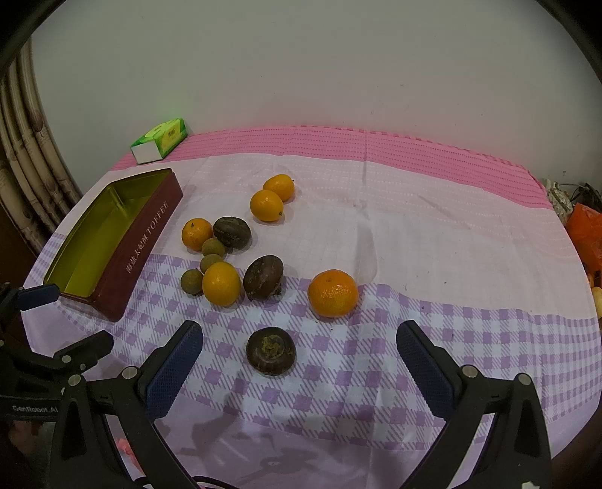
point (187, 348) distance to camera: 3.3 inches
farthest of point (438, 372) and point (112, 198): point (112, 198)
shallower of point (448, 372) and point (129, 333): point (448, 372)
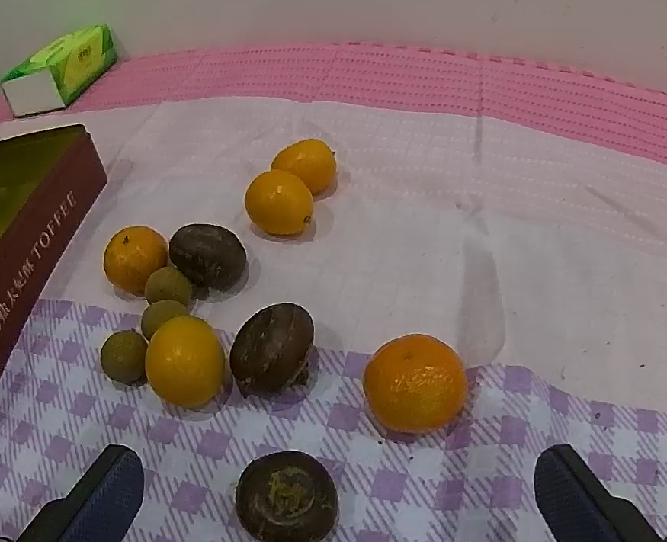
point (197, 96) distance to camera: 16.7 inches
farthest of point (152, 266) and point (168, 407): point (152, 266)
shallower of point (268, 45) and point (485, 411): point (485, 411)
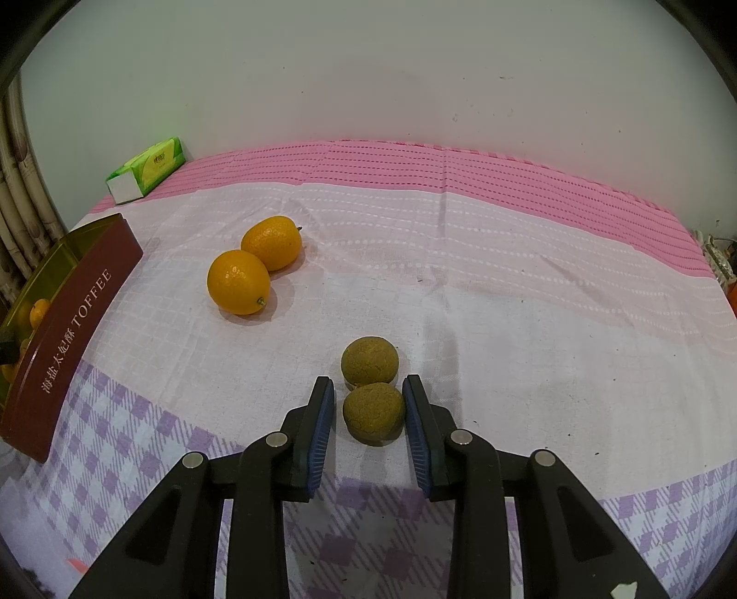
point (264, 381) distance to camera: 5.1 inches
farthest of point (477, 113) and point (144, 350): point (477, 113)
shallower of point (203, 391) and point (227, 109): point (203, 391)
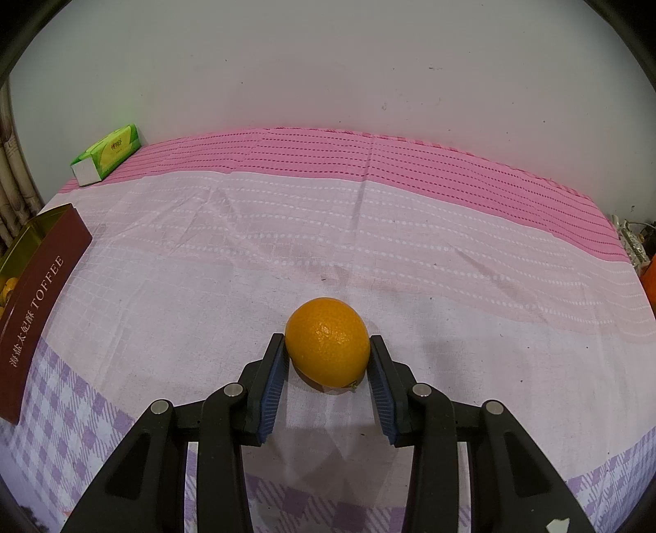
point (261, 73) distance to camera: 10.5 inches
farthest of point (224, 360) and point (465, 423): point (224, 360)
